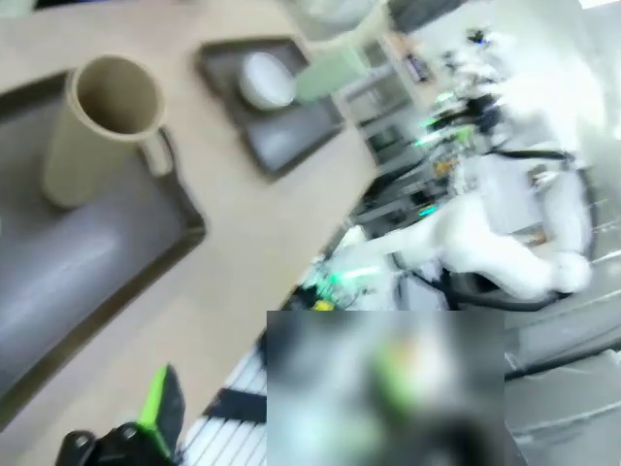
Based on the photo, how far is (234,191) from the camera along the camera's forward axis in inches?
21.43

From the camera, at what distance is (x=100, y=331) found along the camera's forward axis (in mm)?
298

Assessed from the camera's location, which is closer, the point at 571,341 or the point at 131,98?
the point at 131,98

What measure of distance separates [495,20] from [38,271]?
4.737m

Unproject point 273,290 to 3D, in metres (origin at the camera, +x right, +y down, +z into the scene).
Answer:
(-0.047, 0.079, 0.547)

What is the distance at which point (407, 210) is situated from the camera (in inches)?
122.77

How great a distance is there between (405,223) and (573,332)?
6.385ft

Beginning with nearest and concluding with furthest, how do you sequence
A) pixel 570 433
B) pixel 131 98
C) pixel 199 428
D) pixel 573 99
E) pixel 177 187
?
1. pixel 131 98
2. pixel 177 187
3. pixel 199 428
4. pixel 570 433
5. pixel 573 99

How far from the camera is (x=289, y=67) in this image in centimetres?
79.0

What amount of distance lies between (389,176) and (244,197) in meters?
2.126

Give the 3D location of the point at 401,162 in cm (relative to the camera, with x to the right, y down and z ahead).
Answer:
(64.4, -51.0, 221.2)

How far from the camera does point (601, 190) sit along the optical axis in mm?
3125

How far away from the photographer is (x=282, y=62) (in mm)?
772

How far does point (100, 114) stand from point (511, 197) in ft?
8.272

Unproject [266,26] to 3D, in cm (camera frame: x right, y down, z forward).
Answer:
(-9.3, -54.3, 78.0)

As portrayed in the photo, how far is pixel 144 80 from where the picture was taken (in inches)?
10.56

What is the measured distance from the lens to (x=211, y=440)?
1.701 ft

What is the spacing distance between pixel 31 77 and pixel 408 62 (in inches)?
89.06

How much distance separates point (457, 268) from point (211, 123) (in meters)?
0.618

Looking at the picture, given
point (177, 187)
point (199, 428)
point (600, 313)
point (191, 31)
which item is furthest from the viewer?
point (600, 313)

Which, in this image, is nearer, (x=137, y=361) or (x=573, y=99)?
(x=137, y=361)

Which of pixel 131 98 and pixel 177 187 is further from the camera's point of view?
pixel 177 187

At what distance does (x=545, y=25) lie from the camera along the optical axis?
9.113ft
